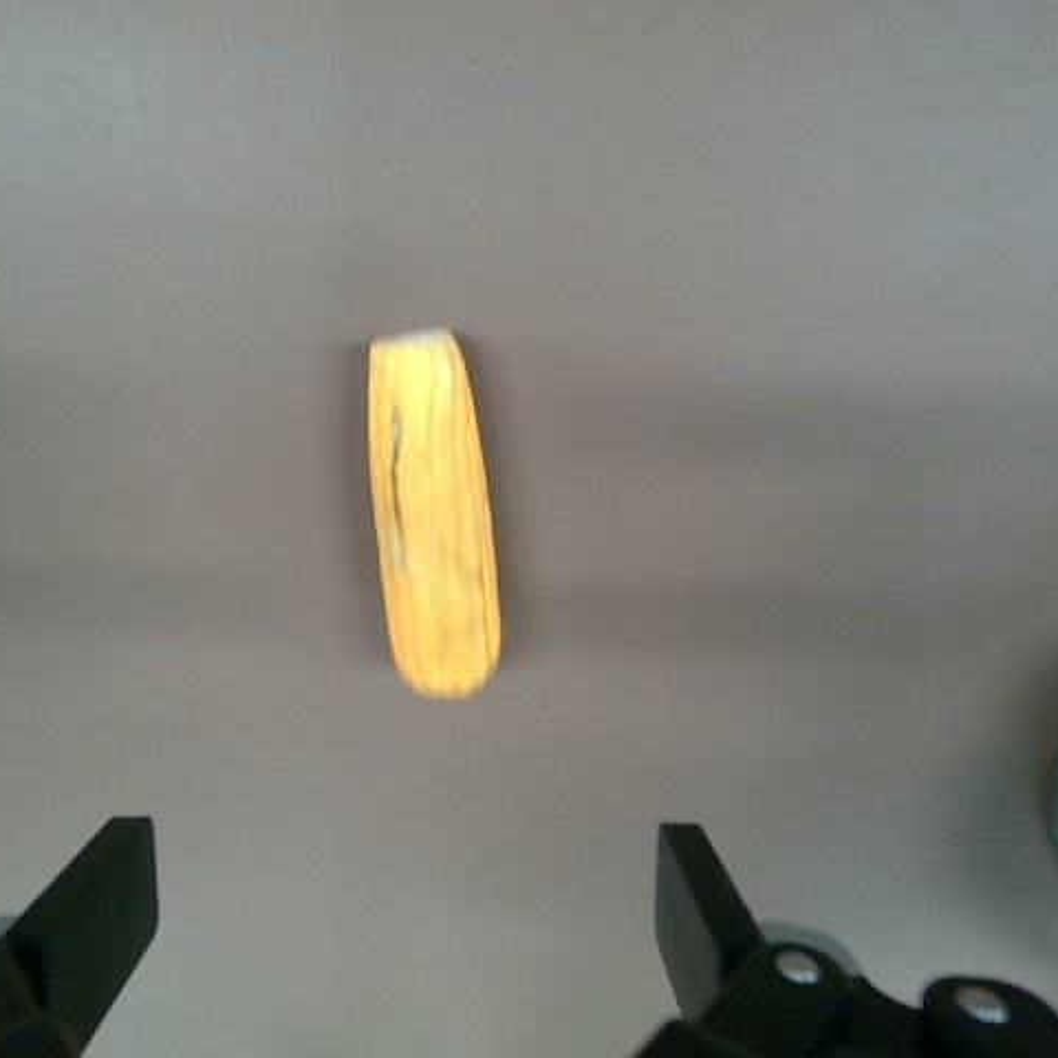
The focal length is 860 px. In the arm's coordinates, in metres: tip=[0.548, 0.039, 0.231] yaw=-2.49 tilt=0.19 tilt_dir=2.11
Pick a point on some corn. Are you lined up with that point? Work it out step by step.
Corn: at (437, 514)
Spot straight below the gripper: (448, 534)
Offset right in the picture: about -0.004 m
Offset up in the picture: about 0.009 m
Picture right, in the arm's axes = (cos(yaw), sin(yaw)) = (cos(-2.49), sin(-2.49)) = (-0.795, -0.606)
Picture up, in the arm's axes = (-sin(yaw), cos(yaw)) = (0.606, -0.795)
Move = offset right * picture right + offset up * picture up = -0.004 * (-0.795, -0.606) + 0.009 * (0.606, -0.795) = (0.009, -0.005) m
New position = tip + move = (0.548, 0.039) + (0.009, -0.005) = (0.557, 0.034) m
Distance to move = sqrt(0.009^2 + (-0.005)^2) = 0.010 m
Lined up (within 0.02 m)? 0.010 < 0.02, so yes
